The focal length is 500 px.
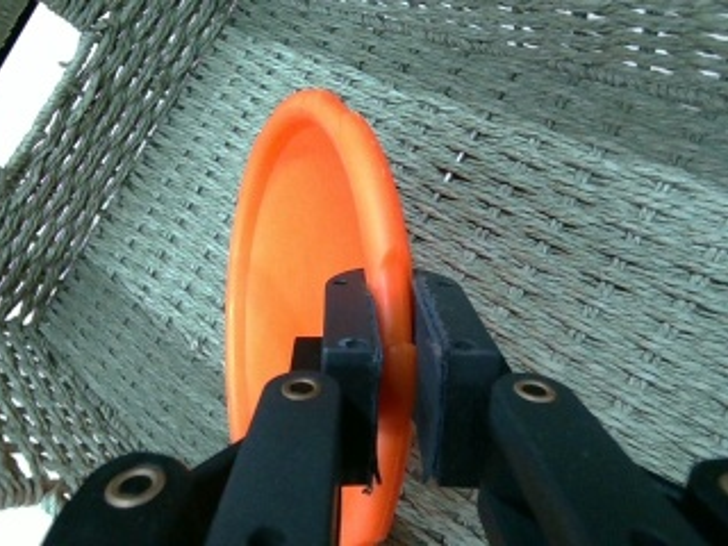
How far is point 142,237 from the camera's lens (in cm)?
28.2

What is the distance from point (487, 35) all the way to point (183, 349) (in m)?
0.208

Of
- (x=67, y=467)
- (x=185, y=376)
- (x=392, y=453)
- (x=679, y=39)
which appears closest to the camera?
(x=392, y=453)

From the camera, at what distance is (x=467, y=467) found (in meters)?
0.074

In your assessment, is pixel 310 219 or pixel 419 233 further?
pixel 419 233

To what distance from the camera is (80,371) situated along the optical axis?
0.903 feet

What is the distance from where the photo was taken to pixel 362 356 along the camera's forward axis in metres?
0.075

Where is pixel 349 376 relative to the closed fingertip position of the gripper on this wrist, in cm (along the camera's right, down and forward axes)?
(-0.5, 0.9, -3.8)

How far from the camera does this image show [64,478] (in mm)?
188

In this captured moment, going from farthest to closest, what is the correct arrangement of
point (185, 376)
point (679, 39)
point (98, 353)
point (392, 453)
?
point (98, 353) → point (185, 376) → point (679, 39) → point (392, 453)

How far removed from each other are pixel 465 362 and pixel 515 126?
16.6 centimetres

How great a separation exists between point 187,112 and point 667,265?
0.851ft

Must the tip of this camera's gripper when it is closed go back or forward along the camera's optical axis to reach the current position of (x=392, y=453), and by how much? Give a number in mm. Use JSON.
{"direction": "back", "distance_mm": 23}

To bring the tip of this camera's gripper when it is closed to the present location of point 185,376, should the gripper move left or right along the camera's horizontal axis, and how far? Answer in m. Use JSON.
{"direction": "left", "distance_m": 0.094}

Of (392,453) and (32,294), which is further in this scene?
(32,294)

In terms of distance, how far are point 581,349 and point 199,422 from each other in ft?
0.574

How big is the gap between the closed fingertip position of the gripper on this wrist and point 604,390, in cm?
11.0

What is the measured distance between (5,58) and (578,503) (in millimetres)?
524

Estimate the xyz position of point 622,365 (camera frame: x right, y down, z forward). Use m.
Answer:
(0.090, 0.032, 0.178)

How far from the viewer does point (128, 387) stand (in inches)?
10.23

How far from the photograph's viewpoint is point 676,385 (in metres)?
0.170

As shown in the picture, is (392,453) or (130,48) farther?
(130,48)

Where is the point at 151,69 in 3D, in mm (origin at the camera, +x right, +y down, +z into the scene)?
(-121, -116, 274)

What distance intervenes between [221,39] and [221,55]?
1.2cm

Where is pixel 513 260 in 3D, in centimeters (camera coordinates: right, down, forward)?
(5.9, -0.5, 20.0)

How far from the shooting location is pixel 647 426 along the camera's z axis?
0.171 metres

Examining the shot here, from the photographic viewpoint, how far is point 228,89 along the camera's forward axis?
11.18 inches
